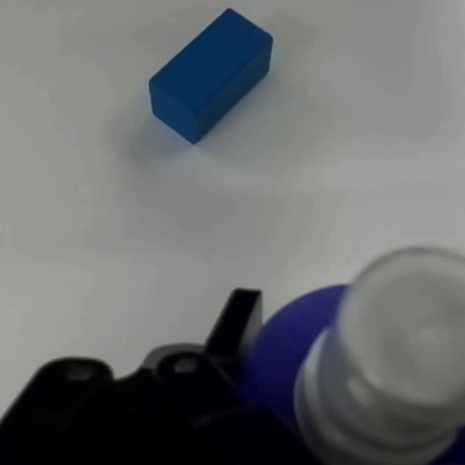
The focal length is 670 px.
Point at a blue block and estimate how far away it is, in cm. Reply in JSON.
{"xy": [220, 66], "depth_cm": 32.7}
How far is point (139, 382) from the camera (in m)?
0.126
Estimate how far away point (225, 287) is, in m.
0.312
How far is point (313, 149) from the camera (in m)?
0.341
